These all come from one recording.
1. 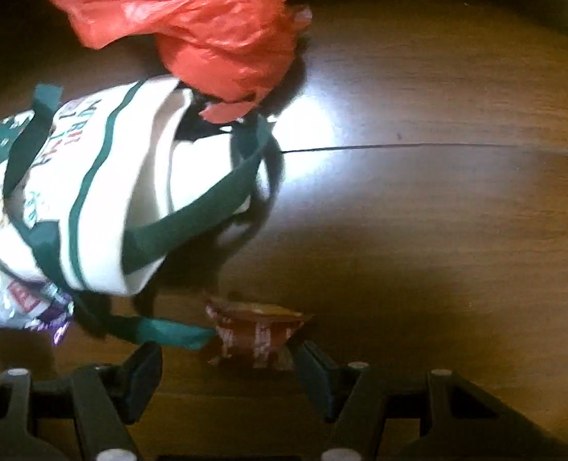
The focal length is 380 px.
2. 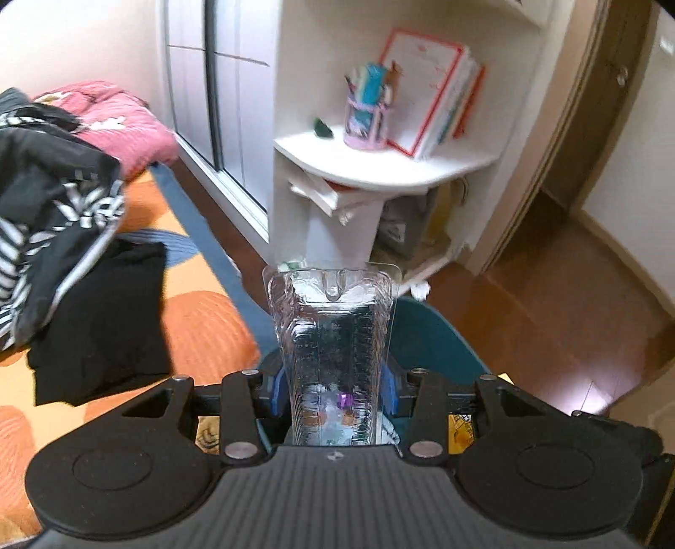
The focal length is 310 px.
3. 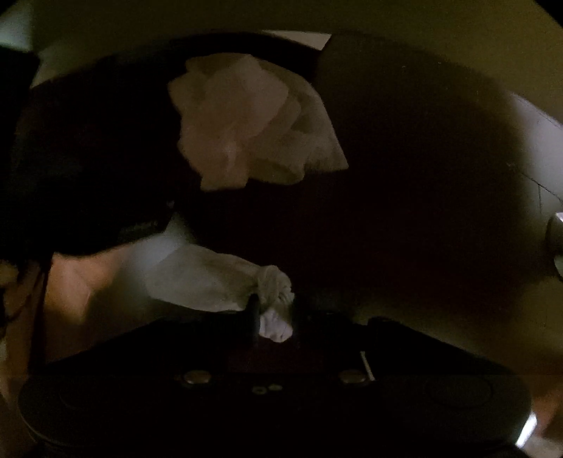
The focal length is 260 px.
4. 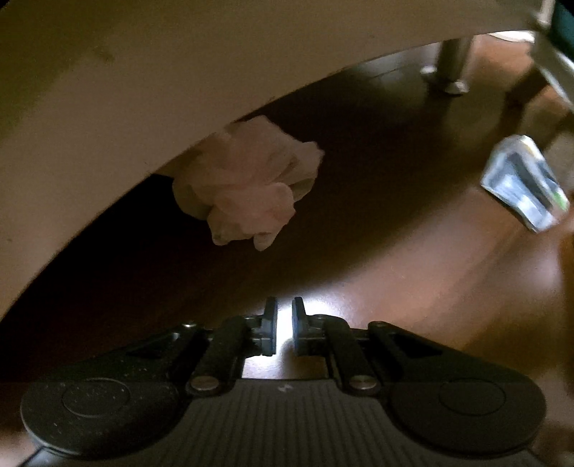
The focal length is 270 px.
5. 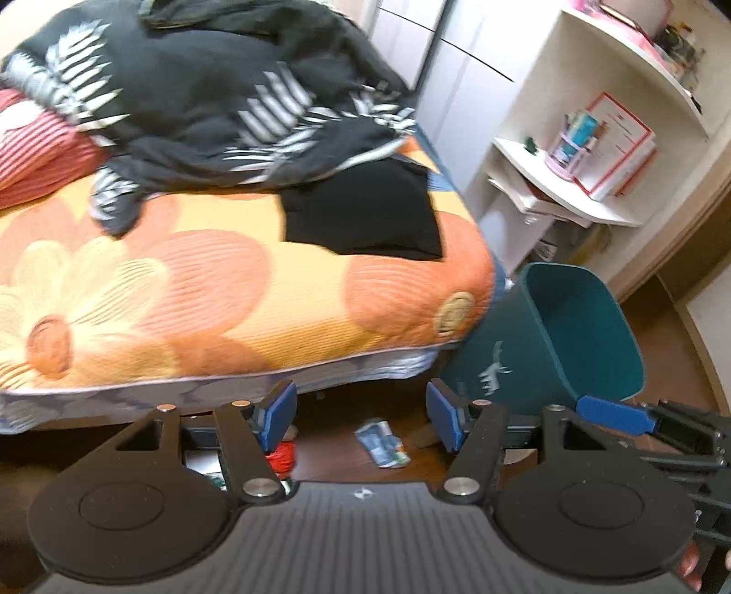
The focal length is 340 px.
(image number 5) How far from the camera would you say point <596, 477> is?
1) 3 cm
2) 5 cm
2
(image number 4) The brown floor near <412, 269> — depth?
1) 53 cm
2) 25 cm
2
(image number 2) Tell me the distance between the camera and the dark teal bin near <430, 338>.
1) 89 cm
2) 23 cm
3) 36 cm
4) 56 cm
3
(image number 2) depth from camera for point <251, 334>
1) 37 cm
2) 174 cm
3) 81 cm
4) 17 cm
1
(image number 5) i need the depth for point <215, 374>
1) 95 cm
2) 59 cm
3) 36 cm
3
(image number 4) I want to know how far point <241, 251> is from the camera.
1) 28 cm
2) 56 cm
1
